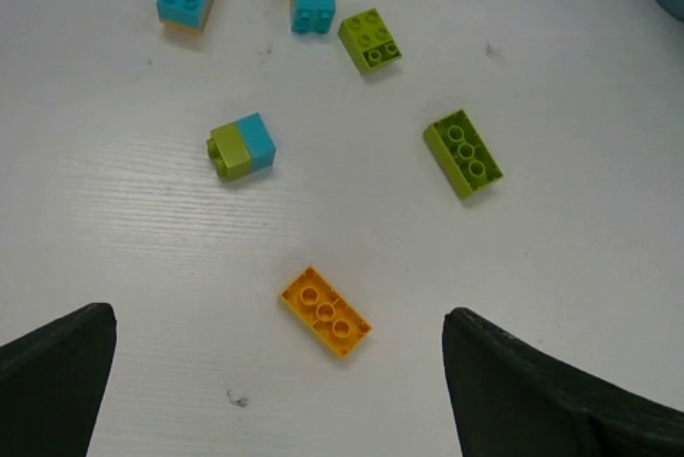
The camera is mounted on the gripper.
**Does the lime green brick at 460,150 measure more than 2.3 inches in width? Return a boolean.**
False

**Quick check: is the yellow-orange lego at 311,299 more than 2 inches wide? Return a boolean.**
False

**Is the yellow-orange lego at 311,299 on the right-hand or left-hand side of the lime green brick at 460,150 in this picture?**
Left

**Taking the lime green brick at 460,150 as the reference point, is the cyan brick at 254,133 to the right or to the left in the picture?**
Left

